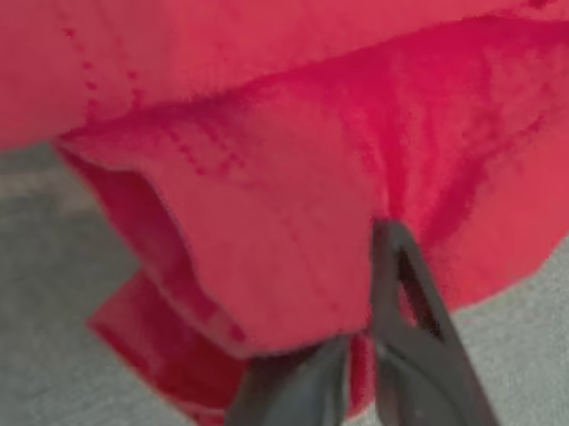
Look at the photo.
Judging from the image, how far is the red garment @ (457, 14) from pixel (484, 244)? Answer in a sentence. Measured point to point, the red garment @ (457, 14) and pixel (484, 244) are 5 centimeters apart.
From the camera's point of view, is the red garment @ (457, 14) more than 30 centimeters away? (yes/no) no
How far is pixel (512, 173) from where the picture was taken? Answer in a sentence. Measured from the camera, pixel (512, 173) is 14 centimeters away.
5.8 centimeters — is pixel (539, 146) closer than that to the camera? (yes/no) no
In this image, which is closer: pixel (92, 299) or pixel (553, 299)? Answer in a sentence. Comparing how far pixel (92, 299) and pixel (553, 299) are from the camera, the nearer is pixel (92, 299).
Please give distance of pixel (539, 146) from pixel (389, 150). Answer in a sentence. The segment joining pixel (539, 146) and pixel (389, 150) has a length of 4 centimeters.
